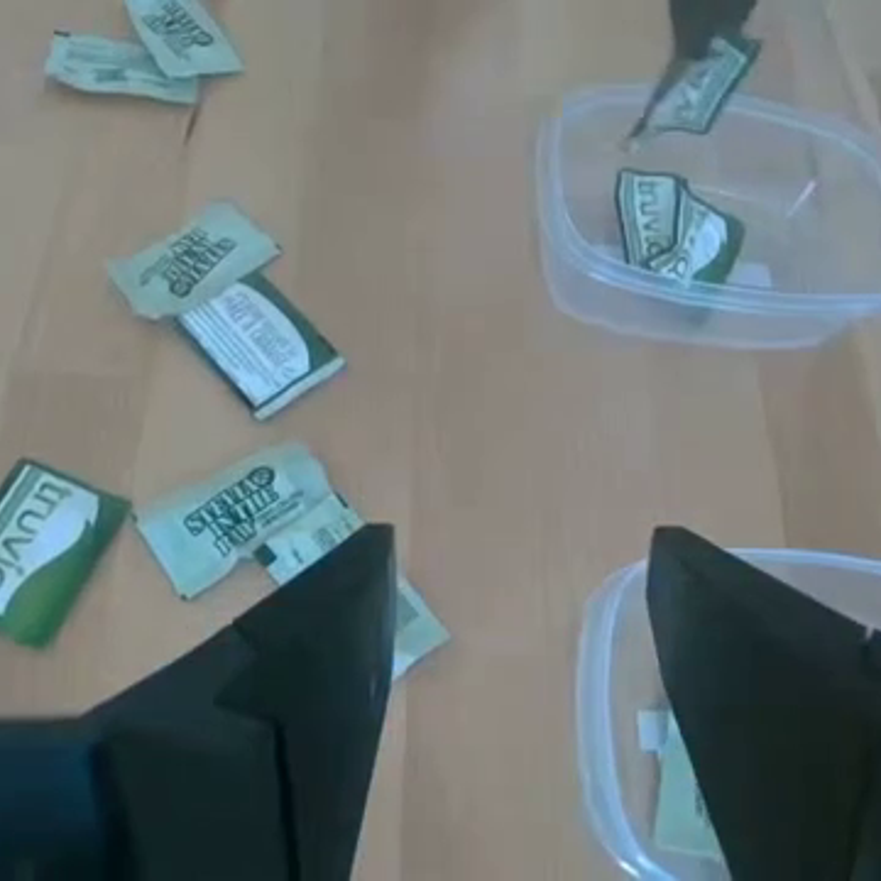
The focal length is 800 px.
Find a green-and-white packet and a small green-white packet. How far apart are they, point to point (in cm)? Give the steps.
Green-and-white packet: at (219, 248), depth ≈ 30.8 cm
Small green-white packet: at (23, 561), depth ≈ 24.8 cm
Offset across the image ≈ 12.0 cm
Depth offset = 30.8 − 24.8 = 6.0 cm
Total distance = √(offset across the image² + depth offset²) = √(12.0² + 6.0²) = 13.4 cm
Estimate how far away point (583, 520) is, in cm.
28.5
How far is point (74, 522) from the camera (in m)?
0.256
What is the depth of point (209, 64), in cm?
34.5
